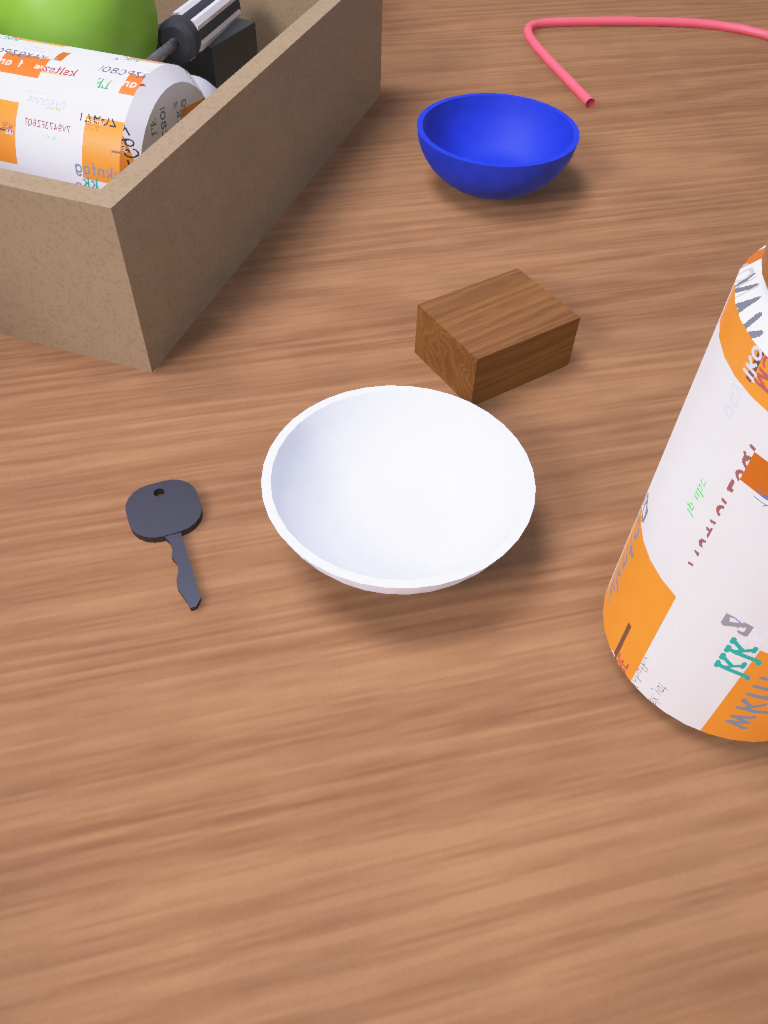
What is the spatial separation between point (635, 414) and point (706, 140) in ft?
0.882

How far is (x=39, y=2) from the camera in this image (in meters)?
0.380

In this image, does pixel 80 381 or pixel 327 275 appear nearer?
pixel 80 381

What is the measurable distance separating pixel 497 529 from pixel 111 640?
13.2 cm

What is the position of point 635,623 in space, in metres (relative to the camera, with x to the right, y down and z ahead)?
(0.073, 0.032, 0.233)

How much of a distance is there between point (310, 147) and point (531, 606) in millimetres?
302

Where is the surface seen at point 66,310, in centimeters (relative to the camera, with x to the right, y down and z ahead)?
(-13.1, -8.3, 33.1)

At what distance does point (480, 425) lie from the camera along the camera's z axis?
0.289 metres

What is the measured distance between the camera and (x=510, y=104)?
18.13 inches

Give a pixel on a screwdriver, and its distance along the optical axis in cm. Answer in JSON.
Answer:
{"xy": [193, 28], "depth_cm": 43.2}

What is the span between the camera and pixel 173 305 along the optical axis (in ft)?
1.129

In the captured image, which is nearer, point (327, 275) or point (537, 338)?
point (537, 338)

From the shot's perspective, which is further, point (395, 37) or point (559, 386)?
point (395, 37)

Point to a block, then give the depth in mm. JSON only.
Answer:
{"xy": [495, 335], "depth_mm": 323}

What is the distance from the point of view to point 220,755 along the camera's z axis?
233 mm

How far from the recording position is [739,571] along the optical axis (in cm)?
18.8

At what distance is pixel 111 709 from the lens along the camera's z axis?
24.1 centimetres

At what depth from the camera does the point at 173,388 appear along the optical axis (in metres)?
0.336

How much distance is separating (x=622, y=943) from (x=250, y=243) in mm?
338
